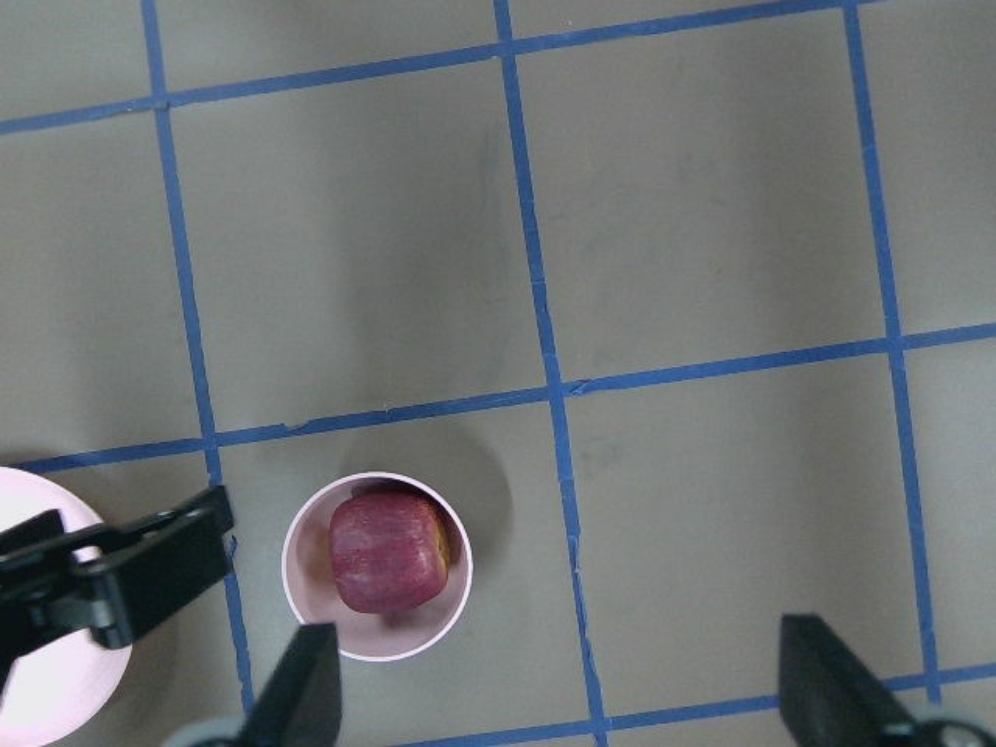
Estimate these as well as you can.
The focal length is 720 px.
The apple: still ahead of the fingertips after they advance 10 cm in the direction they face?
Yes
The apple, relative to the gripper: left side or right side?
Left
